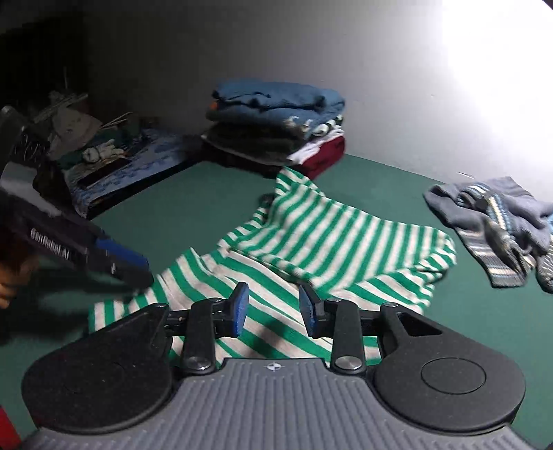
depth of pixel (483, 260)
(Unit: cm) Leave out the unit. 27.0
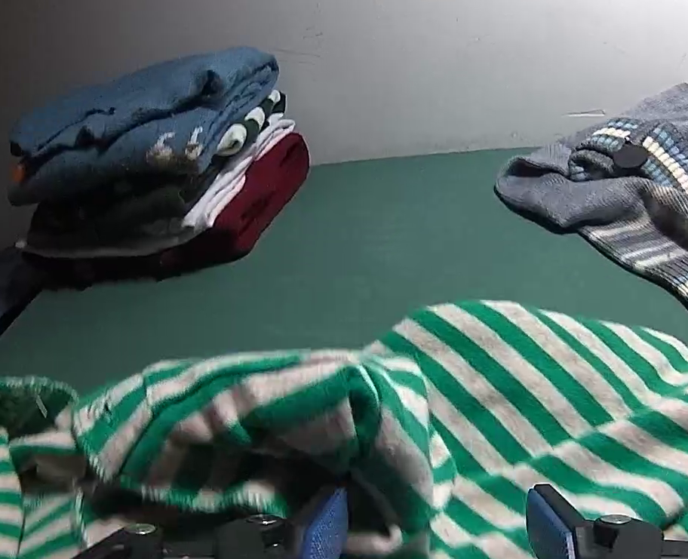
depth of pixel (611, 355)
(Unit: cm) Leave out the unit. 23.7
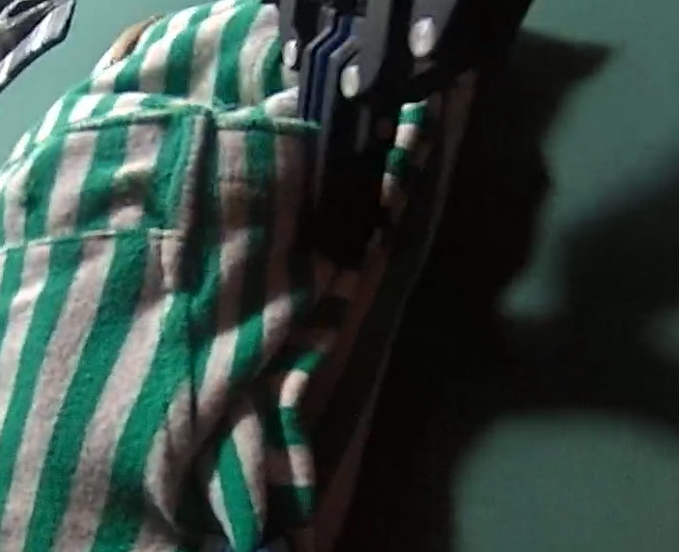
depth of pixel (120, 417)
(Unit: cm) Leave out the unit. 15.2
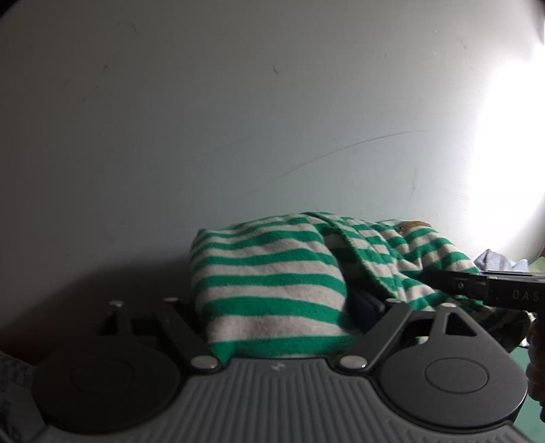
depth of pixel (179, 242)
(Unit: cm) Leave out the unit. 26.3
